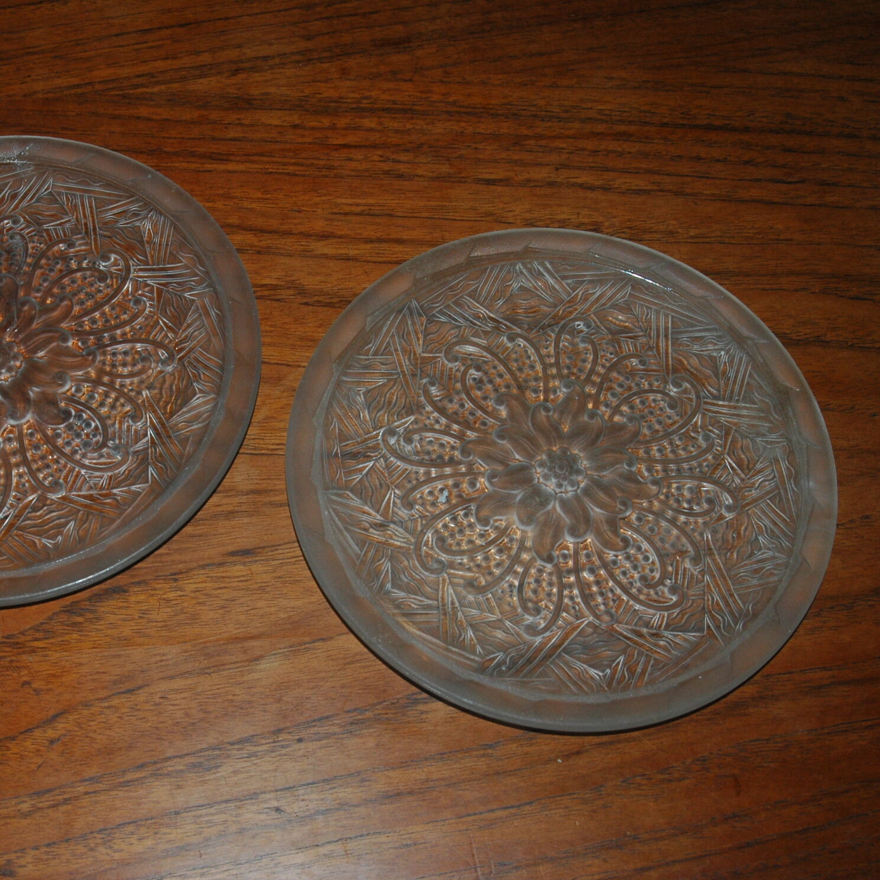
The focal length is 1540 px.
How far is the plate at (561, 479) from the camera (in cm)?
79.8
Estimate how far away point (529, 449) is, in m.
0.79
